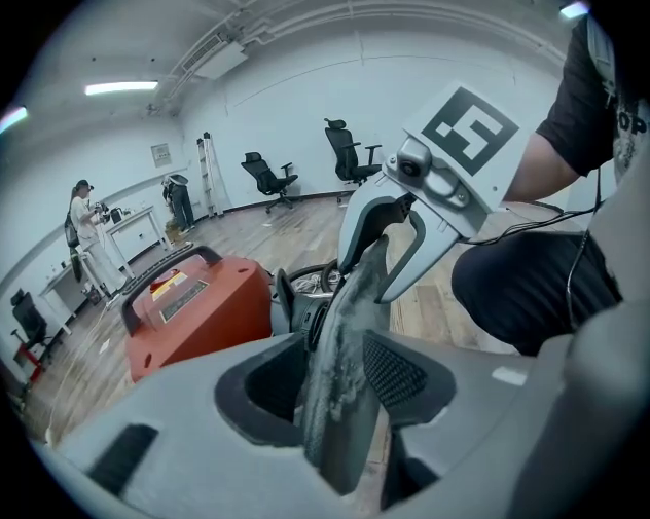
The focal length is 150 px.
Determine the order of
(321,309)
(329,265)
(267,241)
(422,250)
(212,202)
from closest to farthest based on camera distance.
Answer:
(422,250)
(321,309)
(329,265)
(267,241)
(212,202)

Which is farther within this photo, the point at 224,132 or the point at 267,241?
the point at 224,132

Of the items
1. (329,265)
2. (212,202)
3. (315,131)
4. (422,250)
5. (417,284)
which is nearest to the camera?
(422,250)

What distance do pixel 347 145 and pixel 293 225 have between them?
1.144 metres

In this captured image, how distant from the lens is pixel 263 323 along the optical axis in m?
0.150

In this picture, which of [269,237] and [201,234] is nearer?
[269,237]

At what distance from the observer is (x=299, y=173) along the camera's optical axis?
8.668 ft

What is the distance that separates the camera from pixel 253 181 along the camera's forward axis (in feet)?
9.801

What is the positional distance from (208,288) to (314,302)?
0.114 meters

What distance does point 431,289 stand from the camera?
2.040ft

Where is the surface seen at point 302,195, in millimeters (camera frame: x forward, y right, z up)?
(2881, -435, 1245)

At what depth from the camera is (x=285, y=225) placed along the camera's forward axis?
176.2cm

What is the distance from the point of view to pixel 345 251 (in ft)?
0.508

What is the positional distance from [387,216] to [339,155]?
85.69 inches

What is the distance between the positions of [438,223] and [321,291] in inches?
25.88

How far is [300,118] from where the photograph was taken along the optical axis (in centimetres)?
205.9

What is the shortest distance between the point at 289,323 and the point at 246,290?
54mm

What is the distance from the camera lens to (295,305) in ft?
0.531

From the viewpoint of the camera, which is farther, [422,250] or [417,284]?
[417,284]

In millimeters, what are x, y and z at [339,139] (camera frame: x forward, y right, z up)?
(1833, 198, 1681)

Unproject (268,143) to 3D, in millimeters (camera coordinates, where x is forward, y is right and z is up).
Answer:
(2435, -1070, 2191)

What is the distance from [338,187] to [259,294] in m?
2.801

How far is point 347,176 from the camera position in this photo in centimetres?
197.4
